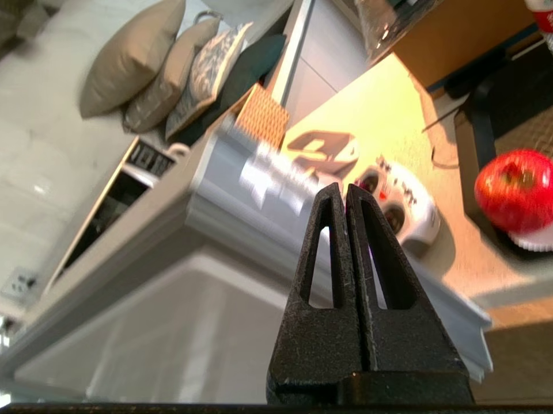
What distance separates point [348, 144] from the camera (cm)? 77.0 centimetres
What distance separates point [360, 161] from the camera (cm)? 70.0 centimetres
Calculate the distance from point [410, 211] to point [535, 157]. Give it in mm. 152 millimetres
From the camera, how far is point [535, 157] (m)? 0.346 metres
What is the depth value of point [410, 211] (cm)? 45.6 centimetres
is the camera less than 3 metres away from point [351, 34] yes
